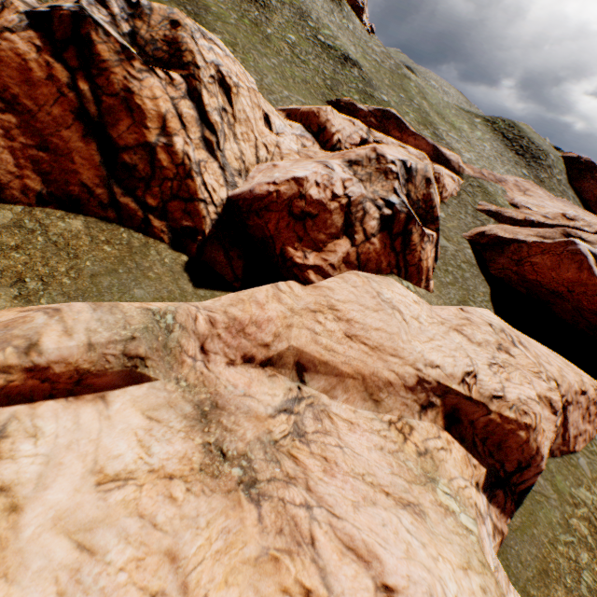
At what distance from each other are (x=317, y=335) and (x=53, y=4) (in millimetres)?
19463

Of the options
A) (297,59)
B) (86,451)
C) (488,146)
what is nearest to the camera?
(86,451)

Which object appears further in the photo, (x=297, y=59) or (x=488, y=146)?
(x=488, y=146)

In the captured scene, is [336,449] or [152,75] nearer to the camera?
[336,449]

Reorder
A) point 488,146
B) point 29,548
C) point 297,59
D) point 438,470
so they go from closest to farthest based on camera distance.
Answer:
point 29,548 < point 438,470 < point 297,59 < point 488,146

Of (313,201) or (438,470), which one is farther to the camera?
(313,201)

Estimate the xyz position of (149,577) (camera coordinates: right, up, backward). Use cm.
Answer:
(-301, -566, -605)

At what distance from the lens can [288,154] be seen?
68.6 feet

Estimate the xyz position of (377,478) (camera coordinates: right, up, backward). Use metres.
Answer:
(2.38, -5.42, -9.02)

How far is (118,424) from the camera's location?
28.8ft

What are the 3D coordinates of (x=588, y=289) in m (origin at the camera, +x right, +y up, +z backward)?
(21.68, 0.66, -22.34)

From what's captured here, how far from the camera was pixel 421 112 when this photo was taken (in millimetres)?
44750

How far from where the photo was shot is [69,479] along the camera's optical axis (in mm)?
7305

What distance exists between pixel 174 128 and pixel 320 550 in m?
16.9

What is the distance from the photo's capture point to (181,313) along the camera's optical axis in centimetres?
1186

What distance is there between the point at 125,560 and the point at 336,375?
833cm

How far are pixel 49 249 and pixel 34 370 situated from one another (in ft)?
20.8

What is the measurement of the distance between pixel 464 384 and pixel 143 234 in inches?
633

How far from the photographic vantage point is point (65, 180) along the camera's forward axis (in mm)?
13133

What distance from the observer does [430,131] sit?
41.5 metres

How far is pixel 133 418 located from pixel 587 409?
24255 mm

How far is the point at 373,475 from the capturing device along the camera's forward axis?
9070 millimetres

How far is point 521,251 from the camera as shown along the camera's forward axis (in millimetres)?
25141
